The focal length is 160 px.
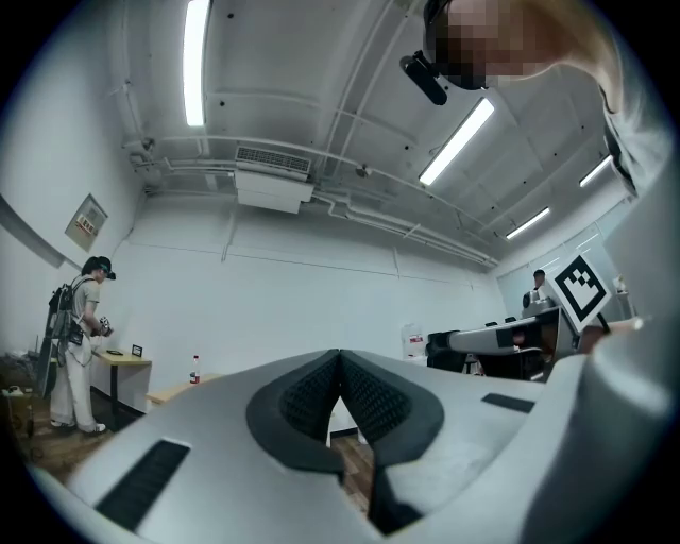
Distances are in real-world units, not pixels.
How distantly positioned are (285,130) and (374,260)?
2.361m

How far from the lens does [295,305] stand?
1.926 metres

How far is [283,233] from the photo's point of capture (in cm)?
230.5

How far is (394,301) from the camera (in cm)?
246.1

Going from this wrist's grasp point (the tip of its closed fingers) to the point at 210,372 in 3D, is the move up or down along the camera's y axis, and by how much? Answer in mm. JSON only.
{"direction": "down", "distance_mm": 1030}

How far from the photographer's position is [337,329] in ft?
6.457

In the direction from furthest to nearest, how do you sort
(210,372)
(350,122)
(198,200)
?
(198,200) > (350,122) > (210,372)

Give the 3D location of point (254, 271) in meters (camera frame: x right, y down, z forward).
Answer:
(-1.073, 0.002, 1.909)

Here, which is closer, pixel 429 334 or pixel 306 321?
pixel 306 321

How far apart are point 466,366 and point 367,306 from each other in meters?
1.895

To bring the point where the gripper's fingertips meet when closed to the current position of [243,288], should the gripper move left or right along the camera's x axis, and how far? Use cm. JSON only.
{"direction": "left", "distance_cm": 116.1}

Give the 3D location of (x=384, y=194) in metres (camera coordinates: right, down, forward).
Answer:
(0.744, -1.256, 2.438)

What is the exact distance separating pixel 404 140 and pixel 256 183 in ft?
7.401

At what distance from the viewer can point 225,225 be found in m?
2.007

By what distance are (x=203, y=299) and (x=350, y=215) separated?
220.5cm

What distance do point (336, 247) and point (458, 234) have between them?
321.7cm

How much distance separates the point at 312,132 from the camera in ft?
5.654

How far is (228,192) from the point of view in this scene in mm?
2087

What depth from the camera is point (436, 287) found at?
2.961 m

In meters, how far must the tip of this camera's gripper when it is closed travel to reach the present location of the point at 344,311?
2.057

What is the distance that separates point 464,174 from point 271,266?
3.928 metres

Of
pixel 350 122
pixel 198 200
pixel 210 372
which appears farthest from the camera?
pixel 198 200

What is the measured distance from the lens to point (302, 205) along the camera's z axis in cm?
224.8

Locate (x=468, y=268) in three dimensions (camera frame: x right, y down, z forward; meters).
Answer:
(3.651, -0.086, 3.823)

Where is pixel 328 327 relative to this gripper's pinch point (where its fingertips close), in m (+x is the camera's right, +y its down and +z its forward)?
(-0.132, 0.658, 1.839)

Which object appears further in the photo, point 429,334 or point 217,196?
point 429,334

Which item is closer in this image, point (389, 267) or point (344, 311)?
point (344, 311)
